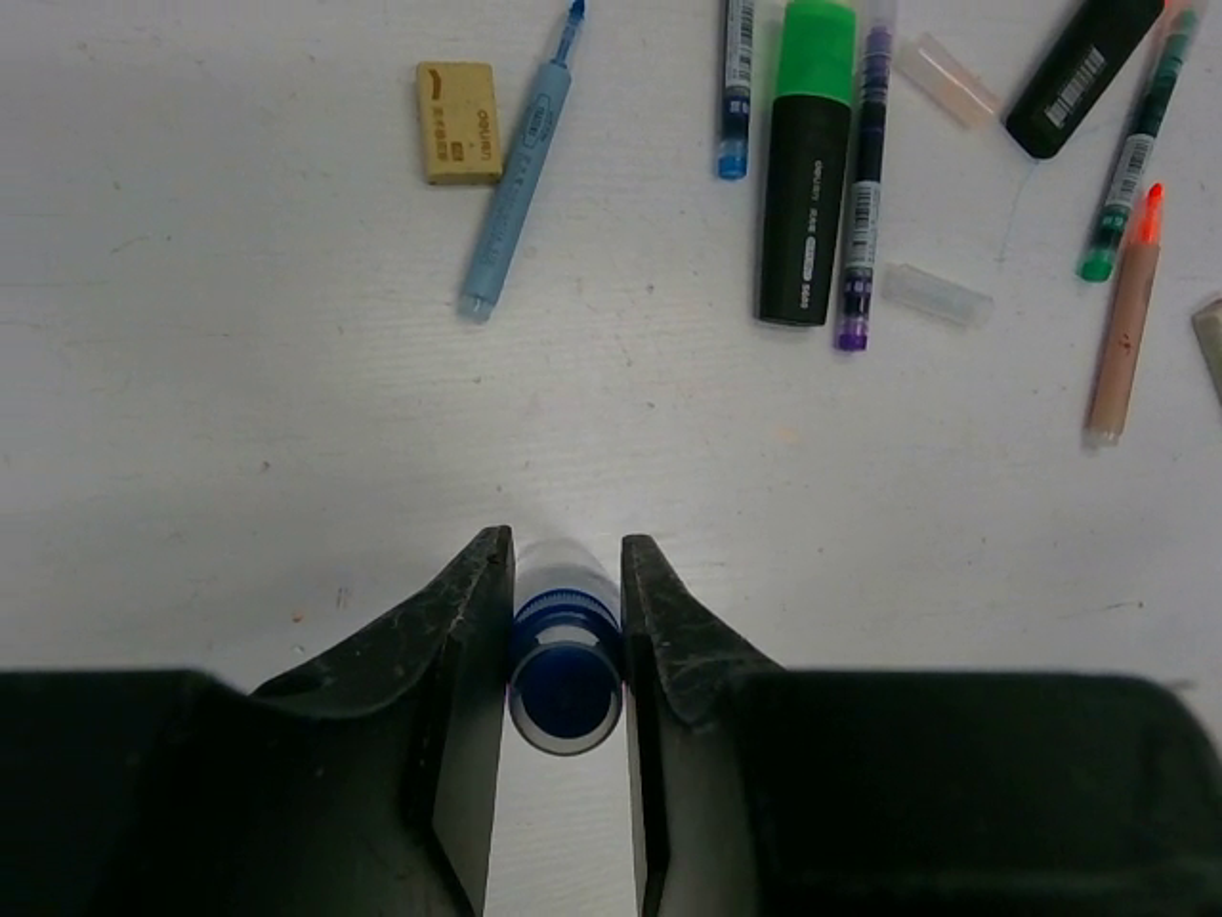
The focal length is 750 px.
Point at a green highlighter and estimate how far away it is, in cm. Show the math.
Location: (812, 109)
Endpoints: (768, 159), (846, 166)
Size in pixels = sqrt((846 - 768)^2 + (166 - 159)^2) = 78 px
Real size ≈ 2.6 cm
Distance = focal length * real size / size in pixels = 750 * 2.6 / 78 = 25.0 cm
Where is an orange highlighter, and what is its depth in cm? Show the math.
Location: (1135, 287)
Endpoints: (1101, 445), (1158, 184)
Size in pixels = sqrt((1158 - 1101)^2 + (445 - 184)^2) = 267 px
Real size ≈ 10.6 cm
Distance = focal length * real size / size in pixels = 750 * 10.6 / 267 = 29.8 cm
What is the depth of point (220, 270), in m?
0.214
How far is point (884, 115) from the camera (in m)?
0.259
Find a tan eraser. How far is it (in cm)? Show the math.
Location: (455, 94)
Endpoints: (453, 63), (465, 183)
Size in pixels = sqrt((465 - 453)^2 + (183 - 63)^2) = 121 px
Real size ≈ 3.4 cm
Distance = focal length * real size / size in pixels = 750 * 3.4 / 121 = 21.1 cm
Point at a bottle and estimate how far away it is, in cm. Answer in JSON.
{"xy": [566, 639], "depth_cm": 13.3}
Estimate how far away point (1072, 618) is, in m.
0.299
